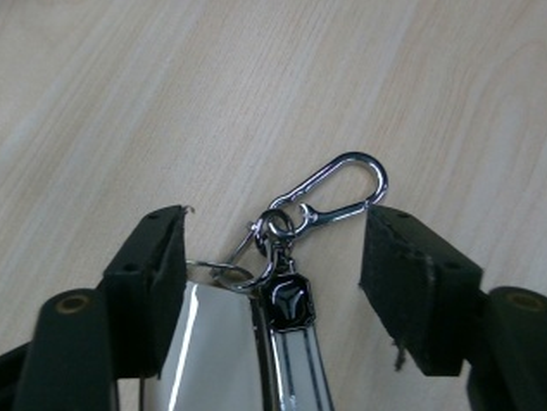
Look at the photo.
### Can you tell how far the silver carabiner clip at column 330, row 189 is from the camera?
Roughly 0.138 m.

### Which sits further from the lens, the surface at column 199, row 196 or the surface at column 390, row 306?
The surface at column 199, row 196 is the more distant one.

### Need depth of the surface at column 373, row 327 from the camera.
I'd estimate 0.128 m.

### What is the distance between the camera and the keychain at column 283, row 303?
It's about 0.121 m away.

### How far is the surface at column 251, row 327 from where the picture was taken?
0.118 m or so.

